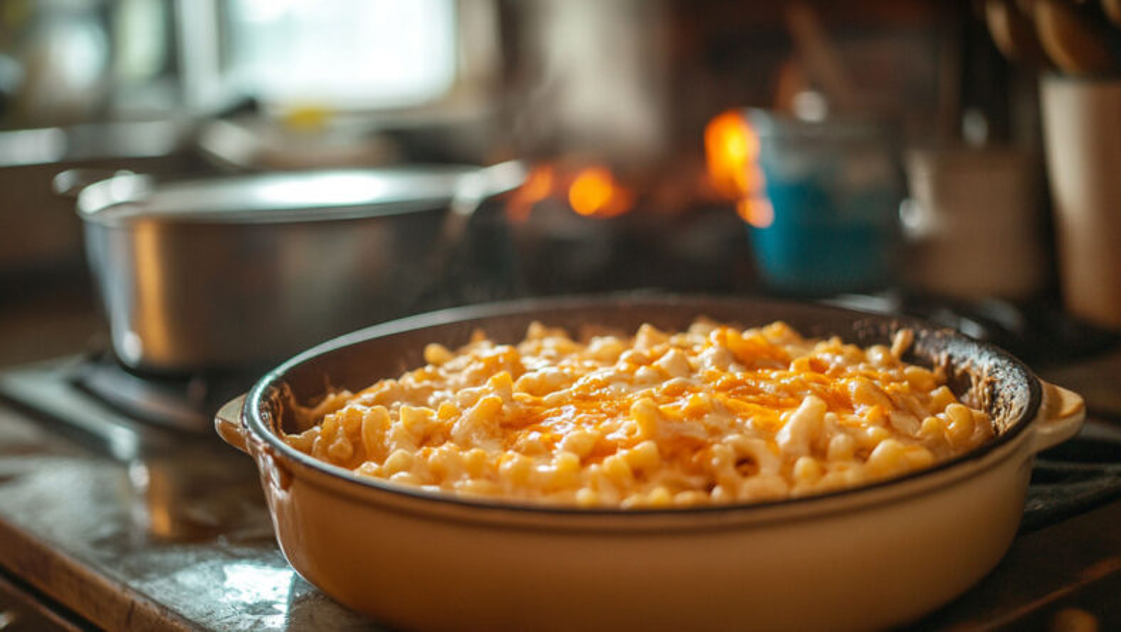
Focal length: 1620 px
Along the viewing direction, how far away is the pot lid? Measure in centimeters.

92

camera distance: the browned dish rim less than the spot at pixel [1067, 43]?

yes

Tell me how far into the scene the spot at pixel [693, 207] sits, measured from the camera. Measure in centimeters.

132

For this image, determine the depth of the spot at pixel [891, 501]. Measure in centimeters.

55

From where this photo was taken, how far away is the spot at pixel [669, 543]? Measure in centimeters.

54

